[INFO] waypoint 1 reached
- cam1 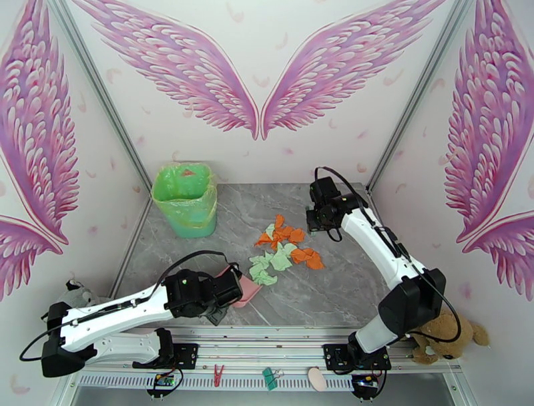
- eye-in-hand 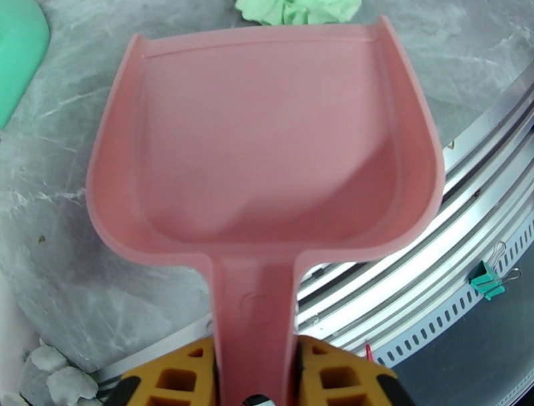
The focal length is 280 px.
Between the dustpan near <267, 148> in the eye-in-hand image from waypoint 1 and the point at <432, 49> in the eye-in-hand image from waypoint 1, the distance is 211 mm.
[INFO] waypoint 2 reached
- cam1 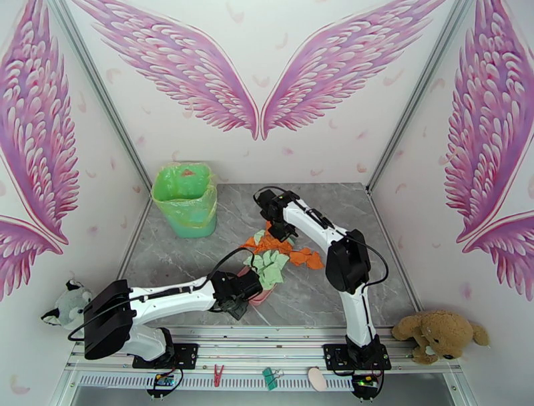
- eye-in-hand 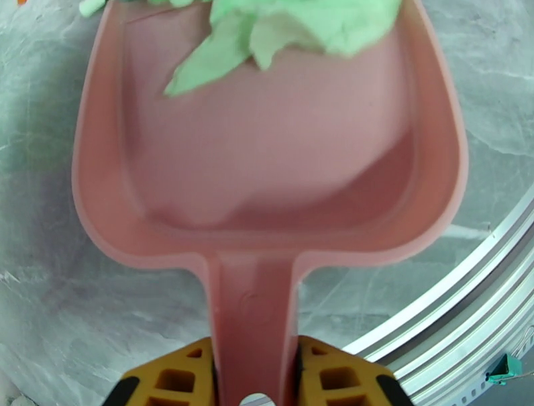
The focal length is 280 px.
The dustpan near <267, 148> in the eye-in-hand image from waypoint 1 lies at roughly 119 mm from the camera.
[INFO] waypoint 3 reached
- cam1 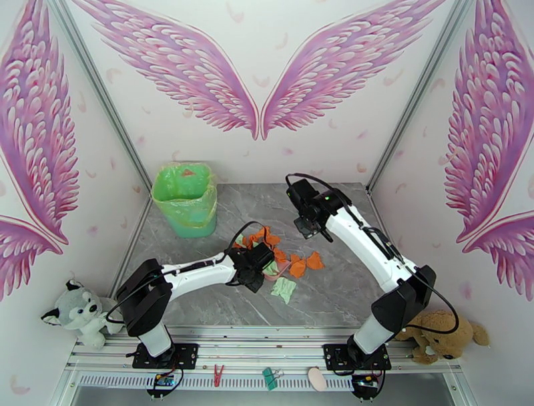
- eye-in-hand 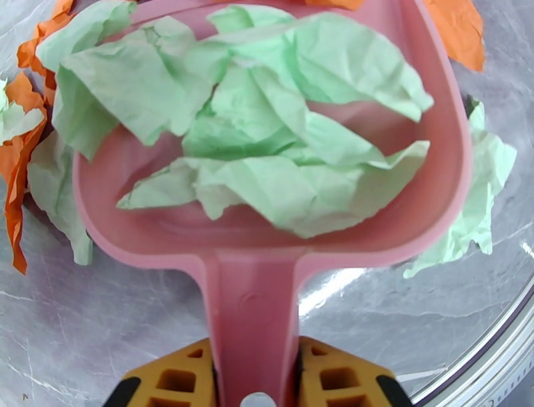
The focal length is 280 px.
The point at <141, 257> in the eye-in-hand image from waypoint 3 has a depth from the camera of 74 mm.
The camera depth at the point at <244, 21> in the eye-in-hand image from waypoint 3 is 75 mm.
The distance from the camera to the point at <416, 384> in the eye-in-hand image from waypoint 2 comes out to 146 mm.
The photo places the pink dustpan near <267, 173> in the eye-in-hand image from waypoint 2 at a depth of 109 mm.
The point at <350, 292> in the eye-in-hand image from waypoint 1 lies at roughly 239 mm from the camera.
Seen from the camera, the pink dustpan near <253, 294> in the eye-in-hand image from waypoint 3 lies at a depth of 68 mm.
